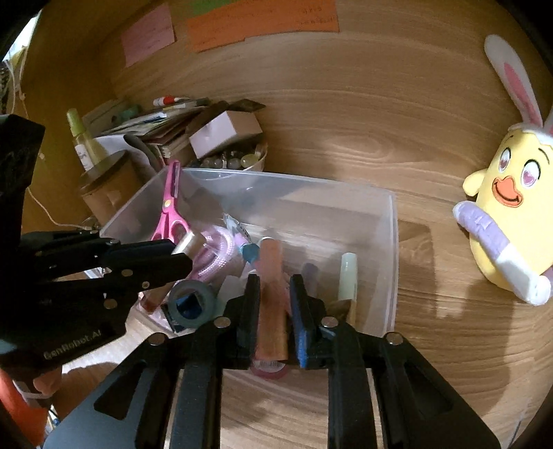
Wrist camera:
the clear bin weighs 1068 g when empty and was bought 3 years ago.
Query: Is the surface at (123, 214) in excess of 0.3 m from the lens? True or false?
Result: false
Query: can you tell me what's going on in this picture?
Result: a black gripper is reaching toward a clear plastic bin of craft supplies on a wooden surface, with more clutter behind it and a yellow toy off to the side.
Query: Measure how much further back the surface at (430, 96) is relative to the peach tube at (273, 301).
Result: 0.039 m
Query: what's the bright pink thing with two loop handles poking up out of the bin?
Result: that's a pair of scissors.
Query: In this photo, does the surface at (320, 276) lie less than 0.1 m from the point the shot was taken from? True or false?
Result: false
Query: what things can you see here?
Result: i can see a clear plastic bin, pink scissors, rolls of tape, some tubes, a small box, a yellow plush toy with bunny ears and a black gripper.
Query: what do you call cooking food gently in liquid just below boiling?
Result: simmering
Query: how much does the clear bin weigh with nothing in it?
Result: it weighs 1068 g when empty.
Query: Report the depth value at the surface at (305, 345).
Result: 0.069 m
